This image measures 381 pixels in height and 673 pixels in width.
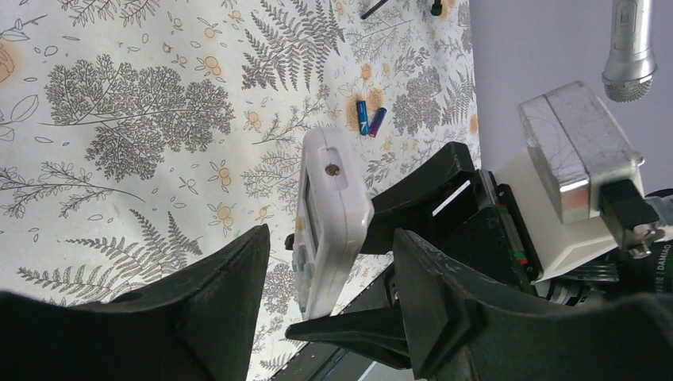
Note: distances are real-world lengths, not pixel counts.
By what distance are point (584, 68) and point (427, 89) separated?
0.285 m

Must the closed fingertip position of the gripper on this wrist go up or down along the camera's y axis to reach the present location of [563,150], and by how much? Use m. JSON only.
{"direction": "up", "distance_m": 0.034}

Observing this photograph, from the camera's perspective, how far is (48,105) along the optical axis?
217 millimetres

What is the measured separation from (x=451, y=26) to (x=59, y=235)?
0.615 metres

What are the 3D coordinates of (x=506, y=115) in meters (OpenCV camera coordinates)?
(0.344, -0.161, 0.692)

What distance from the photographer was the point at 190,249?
294mm

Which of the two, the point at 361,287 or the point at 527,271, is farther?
the point at 361,287

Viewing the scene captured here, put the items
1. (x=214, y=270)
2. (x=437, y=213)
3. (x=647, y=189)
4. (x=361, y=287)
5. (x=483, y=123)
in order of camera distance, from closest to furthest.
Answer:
(x=214, y=270), (x=437, y=213), (x=361, y=287), (x=647, y=189), (x=483, y=123)

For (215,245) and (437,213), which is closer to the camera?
(437,213)

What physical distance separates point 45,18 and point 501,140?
73.3 cm

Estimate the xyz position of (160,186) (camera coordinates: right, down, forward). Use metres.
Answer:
(-0.142, -0.006, 0.271)

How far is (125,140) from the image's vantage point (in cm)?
25.0

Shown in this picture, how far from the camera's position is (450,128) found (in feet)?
2.041

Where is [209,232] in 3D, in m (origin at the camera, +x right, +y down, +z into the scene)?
(-0.115, 0.035, 0.306)

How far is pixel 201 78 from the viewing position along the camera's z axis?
28.6 cm

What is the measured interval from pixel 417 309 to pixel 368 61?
393 millimetres

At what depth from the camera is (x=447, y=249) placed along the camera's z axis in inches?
7.30

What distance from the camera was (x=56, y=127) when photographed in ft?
0.725

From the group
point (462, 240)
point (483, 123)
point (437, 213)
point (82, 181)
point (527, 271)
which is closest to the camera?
point (527, 271)

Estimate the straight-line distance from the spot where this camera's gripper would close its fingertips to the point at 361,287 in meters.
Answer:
0.345

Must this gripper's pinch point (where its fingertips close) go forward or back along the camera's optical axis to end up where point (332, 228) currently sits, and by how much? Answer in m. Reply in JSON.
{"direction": "back", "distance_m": 0.030}

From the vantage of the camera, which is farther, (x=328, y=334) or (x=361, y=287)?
(x=361, y=287)

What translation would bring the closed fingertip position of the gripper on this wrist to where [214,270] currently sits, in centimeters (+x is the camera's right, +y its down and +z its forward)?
(-3.2, 0.2, -5.5)

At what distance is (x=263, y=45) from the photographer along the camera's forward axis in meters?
0.326

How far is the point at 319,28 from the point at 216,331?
36.4cm

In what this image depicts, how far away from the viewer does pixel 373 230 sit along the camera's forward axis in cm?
21.0

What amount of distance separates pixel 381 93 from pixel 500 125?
1.219ft
